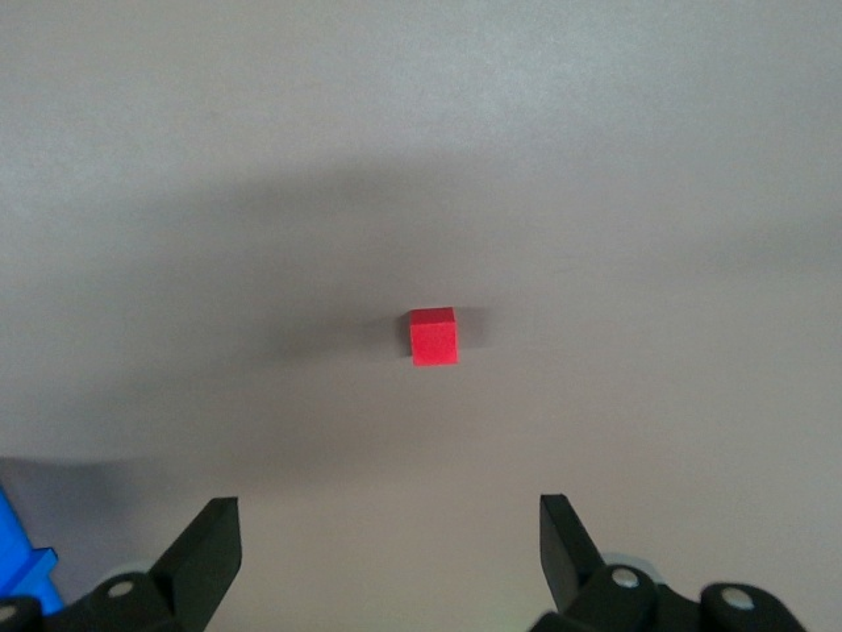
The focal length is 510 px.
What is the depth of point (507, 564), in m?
0.518
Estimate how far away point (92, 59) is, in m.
0.354
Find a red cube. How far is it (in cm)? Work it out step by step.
Pixel: (430, 325)
Edges: (434, 308), (434, 365)
Apparent size = 365 - 308 = 57 px
True size ≈ 4.5 cm
Depth = focal length × true size / apparent size = 510 × 4.5 / 57 = 40.3 cm
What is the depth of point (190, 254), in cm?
40.3
